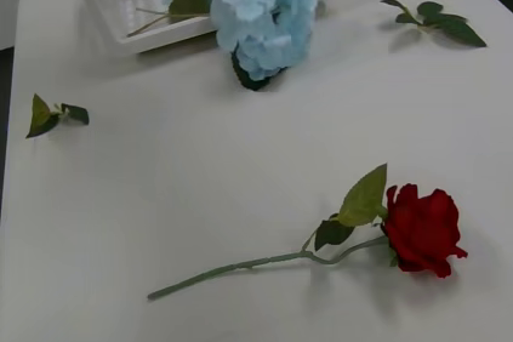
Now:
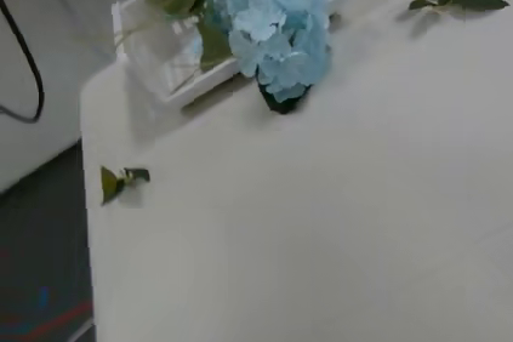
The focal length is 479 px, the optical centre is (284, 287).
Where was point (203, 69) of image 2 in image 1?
[170, 18]
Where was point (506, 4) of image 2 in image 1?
[484, 44]
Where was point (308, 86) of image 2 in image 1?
[283, 68]
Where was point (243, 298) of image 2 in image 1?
[172, 278]
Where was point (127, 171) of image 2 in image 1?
[64, 107]
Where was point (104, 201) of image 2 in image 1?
[31, 134]
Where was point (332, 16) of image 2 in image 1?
[319, 2]
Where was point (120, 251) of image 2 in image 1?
[40, 195]
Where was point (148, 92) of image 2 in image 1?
[105, 26]
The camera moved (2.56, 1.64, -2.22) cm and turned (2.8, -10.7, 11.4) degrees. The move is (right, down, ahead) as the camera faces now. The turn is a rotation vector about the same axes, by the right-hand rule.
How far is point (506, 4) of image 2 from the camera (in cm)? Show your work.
In image 1: (484, 44)
Lens distortion: too large to triangulate
Estimated depth ~ 60.3 cm
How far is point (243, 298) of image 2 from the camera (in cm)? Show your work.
In image 1: (172, 278)
Lens distortion: small
Corrected for the turn = (172, 278) rotated by (-2.8, 10.7, -11.4) degrees = (265, 314)
Shift in x = 265 - 243 = 22 px
Pixels from centre = 265 - 284 = -19 px
Depth = (focal length * move right - pixels from centre * move ahead) / shift = (479 * 2.56 - (-19) * (-2.22)) / 22 = (1226.24 - 42.18) / 22 = 1184.06 / 22 = 53.8 cm
